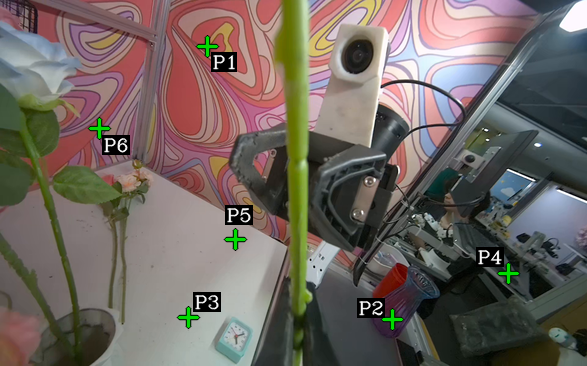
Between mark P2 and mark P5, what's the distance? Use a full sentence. Between mark P2 and mark P5, the distance is 57.5 centimeters.
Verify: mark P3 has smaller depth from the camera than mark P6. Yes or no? yes
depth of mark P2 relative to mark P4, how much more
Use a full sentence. The front-to-back separation from mark P4 back to mark P2 is 14.1 centimeters.
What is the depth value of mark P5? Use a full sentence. Along the camera's viewing axis, mark P5 is 72.6 centimeters out.
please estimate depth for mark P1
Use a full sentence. In this image, the depth of mark P1 is roughly 69.1 centimeters.
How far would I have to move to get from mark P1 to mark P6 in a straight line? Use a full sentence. Mark P1 and mark P6 sit about 44.0 centimeters from each other.
